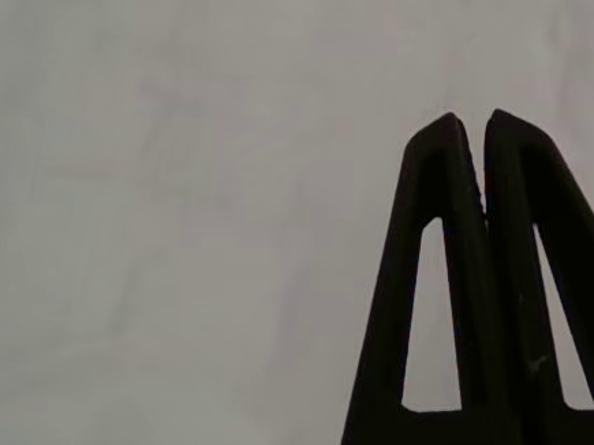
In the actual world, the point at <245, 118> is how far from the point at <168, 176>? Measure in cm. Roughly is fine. about 4 centimeters
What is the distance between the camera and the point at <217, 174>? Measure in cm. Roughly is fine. about 40 centimeters
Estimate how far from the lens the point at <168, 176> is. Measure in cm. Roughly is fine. about 39 centimeters
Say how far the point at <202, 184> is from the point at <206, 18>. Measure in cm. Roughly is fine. about 9 centimeters
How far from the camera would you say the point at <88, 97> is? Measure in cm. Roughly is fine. about 40 centimeters
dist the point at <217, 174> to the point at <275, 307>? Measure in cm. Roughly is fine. about 7 centimeters
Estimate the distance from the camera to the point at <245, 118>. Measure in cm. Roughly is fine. about 41 centimeters
